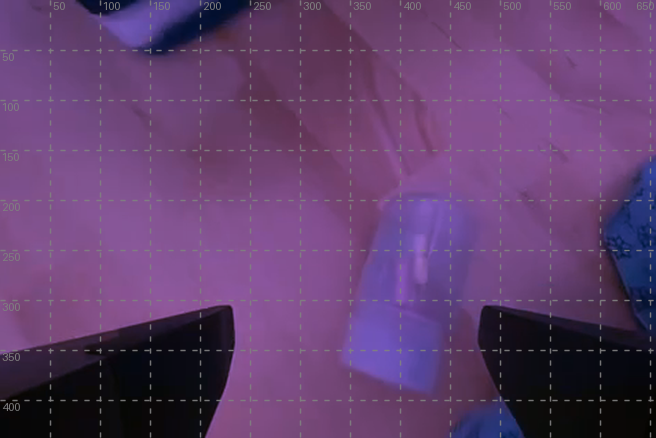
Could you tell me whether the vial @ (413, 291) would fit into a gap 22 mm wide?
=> No.
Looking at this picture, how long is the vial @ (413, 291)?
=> About 74 mm.
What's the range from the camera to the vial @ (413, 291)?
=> About 164 mm.
